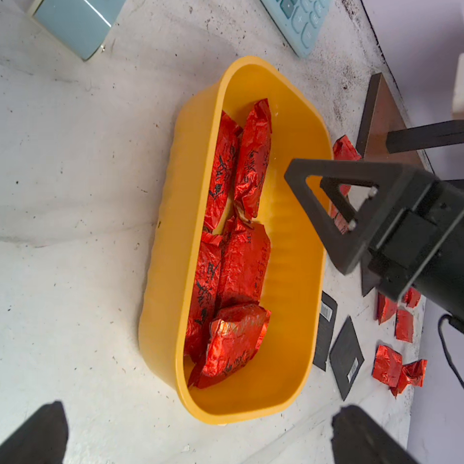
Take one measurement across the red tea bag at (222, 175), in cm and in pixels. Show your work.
Physical size ≈ 9.0 cm
Endpoints: (213, 230), (232, 119)
Apparent size = √((232 - 213)² + (230 - 119)²) = 113 px
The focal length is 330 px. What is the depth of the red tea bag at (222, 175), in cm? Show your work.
Depth = focal length · physical size / apparent size = 330 · 9.0 / 113 = 26.3 cm
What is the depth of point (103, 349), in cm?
23.5
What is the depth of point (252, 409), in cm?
24.5
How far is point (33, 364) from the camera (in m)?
0.204
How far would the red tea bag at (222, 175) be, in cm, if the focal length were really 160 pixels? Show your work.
Depth = focal length · physical size / apparent size = 160 · 9.0 / 113 = 12.7 cm
